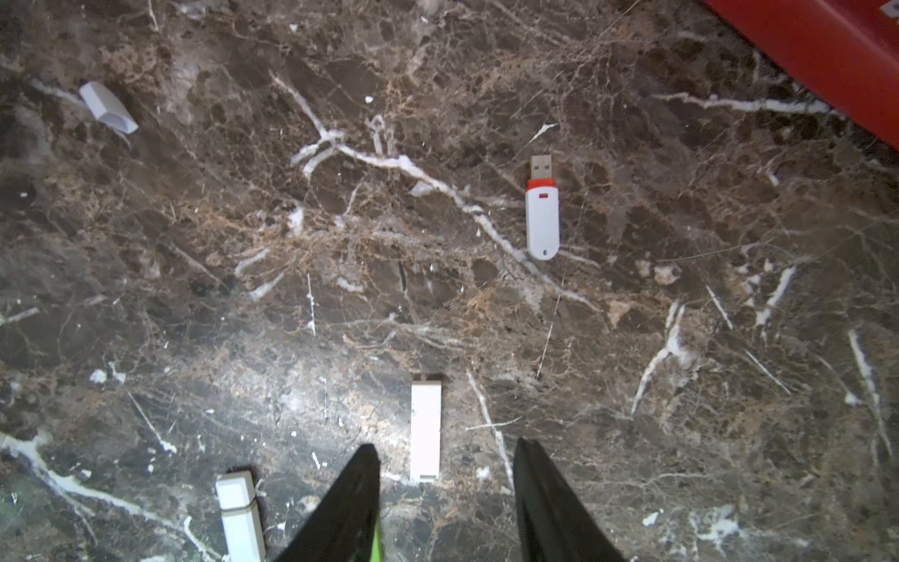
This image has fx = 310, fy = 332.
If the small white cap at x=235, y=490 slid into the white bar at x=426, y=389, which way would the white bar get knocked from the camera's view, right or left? Right
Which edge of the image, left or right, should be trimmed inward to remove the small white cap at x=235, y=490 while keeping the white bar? Left
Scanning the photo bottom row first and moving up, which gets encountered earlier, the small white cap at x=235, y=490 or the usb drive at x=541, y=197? The small white cap
